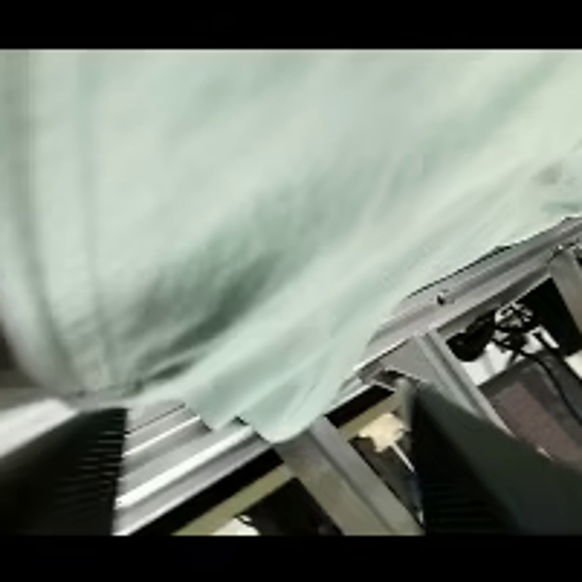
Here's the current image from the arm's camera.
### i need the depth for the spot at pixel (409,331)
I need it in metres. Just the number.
0.369

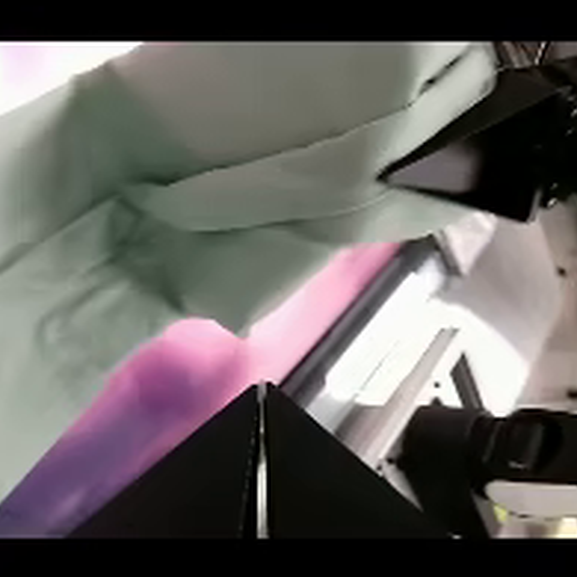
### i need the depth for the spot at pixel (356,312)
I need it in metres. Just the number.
0.721

